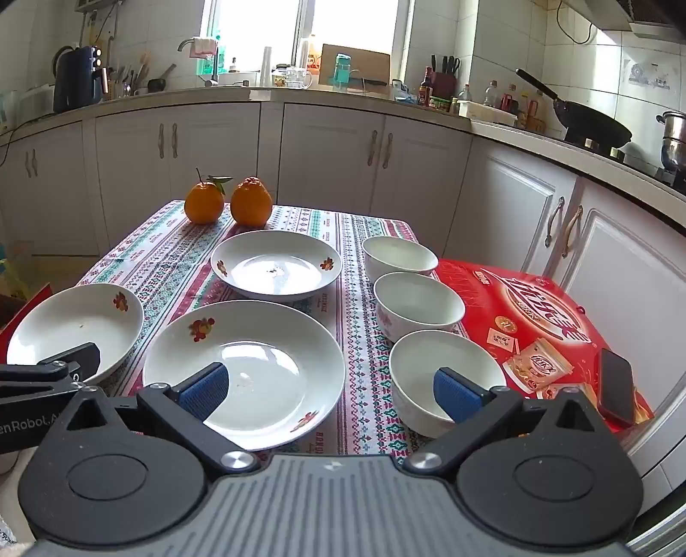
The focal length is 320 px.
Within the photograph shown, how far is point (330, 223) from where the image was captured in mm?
653

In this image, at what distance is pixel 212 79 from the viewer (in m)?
1.21

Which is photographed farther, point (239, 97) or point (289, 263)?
point (239, 97)

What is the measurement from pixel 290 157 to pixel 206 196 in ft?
2.28

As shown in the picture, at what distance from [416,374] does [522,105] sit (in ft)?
5.22

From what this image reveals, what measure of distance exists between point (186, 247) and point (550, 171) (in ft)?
2.98

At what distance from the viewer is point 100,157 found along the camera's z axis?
3.367 feet

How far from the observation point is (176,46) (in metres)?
1.15

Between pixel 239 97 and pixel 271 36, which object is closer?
pixel 239 97

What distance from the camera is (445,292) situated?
0.38m

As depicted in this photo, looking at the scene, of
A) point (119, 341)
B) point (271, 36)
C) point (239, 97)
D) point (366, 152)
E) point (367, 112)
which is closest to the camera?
point (119, 341)

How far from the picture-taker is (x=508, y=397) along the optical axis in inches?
3.09

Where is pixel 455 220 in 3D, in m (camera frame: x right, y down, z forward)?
(0.541, -0.325, 1.306)

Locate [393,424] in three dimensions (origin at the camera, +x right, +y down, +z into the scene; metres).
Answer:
(0.056, 0.118, 0.270)

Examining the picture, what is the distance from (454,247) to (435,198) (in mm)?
232

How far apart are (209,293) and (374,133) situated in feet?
3.26

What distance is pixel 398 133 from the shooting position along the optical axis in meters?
1.11

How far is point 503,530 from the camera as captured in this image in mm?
34

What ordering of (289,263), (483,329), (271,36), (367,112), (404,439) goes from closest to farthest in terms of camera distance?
(404,439)
(483,329)
(289,263)
(367,112)
(271,36)

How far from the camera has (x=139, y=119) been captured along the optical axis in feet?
3.19

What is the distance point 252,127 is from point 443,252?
0.99 metres

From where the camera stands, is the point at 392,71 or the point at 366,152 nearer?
the point at 366,152

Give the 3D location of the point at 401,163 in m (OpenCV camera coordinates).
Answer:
(0.275, -0.521, 1.183)
